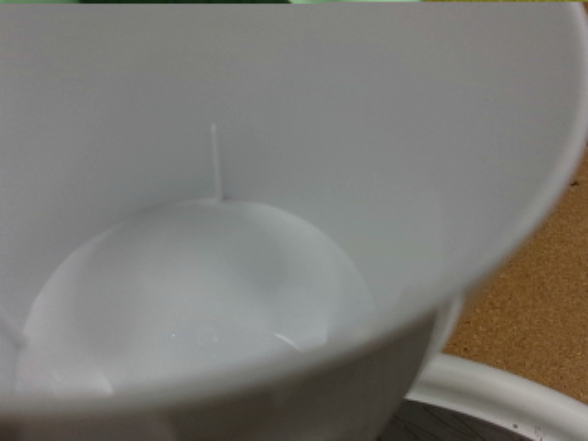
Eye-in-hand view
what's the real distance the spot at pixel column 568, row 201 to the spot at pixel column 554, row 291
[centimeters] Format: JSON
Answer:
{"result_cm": 10.9}
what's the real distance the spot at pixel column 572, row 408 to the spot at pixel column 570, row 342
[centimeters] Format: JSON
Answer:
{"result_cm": 25.4}
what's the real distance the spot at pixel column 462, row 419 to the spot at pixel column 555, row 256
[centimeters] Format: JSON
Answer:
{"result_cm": 31.9}
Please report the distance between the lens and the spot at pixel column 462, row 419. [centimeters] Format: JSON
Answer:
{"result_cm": 18.8}
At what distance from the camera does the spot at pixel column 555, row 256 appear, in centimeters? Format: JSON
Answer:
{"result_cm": 46.5}
